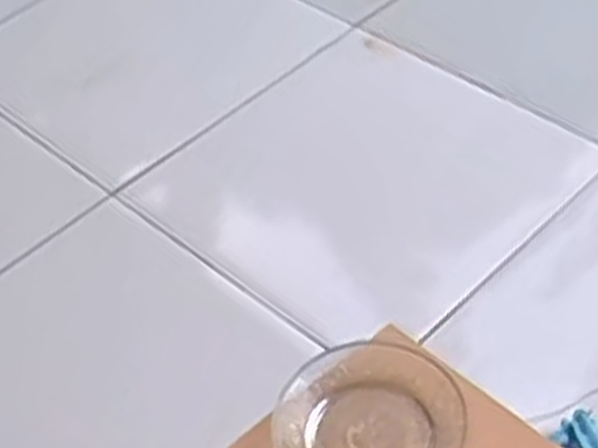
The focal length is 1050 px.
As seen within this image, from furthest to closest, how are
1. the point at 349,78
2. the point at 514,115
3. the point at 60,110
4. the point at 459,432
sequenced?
the point at 60,110
the point at 349,78
the point at 514,115
the point at 459,432

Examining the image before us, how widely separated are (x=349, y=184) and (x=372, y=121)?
16.7 centimetres

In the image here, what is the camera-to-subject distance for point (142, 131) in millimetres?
1451

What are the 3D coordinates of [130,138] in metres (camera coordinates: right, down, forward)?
(-0.233, -0.118, 1.458)

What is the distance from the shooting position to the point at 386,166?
145.3cm

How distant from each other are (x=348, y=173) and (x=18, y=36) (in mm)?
487

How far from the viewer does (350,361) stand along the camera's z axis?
649 millimetres

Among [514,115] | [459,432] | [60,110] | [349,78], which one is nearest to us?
[459,432]

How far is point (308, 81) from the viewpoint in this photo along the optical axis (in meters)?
1.364

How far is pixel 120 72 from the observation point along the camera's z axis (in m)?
1.400

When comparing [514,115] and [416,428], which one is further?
[514,115]

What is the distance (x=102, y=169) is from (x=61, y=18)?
0.739ft

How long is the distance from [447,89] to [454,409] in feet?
2.206

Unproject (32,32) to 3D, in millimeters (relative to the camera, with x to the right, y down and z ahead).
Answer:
(-352, -254, 1400)

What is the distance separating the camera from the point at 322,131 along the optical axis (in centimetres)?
145.1

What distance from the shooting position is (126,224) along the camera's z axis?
1133 millimetres

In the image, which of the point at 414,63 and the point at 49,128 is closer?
the point at 414,63

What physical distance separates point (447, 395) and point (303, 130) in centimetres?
87.8

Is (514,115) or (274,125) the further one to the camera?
(274,125)

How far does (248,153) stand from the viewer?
1.575 meters

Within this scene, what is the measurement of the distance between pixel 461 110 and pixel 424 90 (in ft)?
0.167

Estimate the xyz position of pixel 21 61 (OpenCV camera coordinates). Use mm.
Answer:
(-373, -218, 1424)

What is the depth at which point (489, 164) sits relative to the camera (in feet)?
4.423
